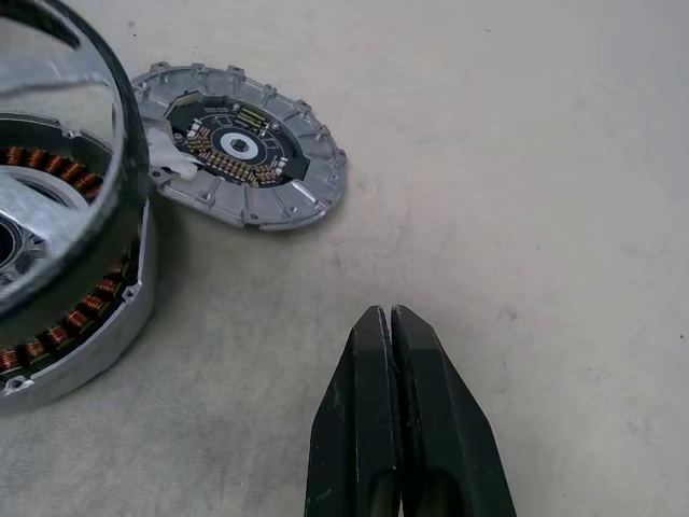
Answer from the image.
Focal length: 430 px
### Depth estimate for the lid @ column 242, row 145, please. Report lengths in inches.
Approx. 6.2 inches.

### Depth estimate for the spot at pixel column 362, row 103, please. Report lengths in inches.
Approx. 7.6 inches.

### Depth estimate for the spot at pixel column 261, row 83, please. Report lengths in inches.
Approx. 7.0 inches.

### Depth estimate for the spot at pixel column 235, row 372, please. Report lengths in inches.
Approx. 4.8 inches.

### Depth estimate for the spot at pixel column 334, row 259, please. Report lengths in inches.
Approx. 5.9 inches.

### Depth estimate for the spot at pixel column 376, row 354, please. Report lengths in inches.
Approx. 3.0 inches.

